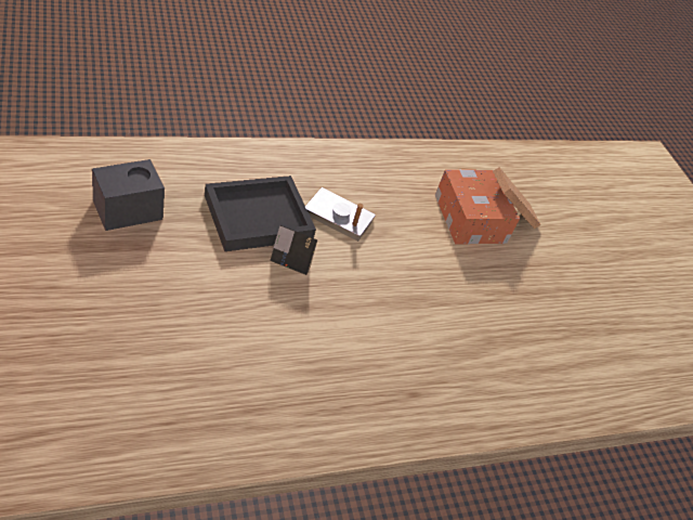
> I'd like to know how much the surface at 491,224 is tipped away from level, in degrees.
89 degrees
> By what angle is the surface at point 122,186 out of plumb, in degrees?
90 degrees
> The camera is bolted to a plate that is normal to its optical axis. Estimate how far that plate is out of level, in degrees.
44 degrees
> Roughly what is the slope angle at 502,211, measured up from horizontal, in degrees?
0 degrees
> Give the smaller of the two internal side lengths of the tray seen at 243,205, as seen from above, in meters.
0.083 m
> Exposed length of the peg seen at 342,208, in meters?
0.008 m
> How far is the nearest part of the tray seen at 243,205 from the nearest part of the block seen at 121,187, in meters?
0.060 m
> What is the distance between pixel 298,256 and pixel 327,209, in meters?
0.106 m
